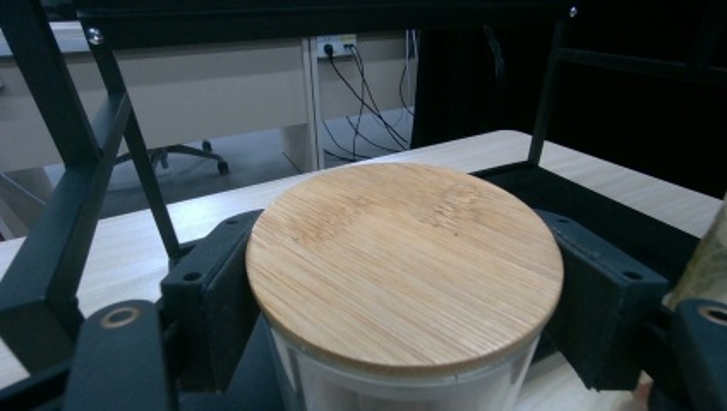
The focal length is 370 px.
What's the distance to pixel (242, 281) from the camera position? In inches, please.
3.1 inches

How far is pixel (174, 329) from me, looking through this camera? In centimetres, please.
6.4 centimetres

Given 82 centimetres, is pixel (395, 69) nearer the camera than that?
No

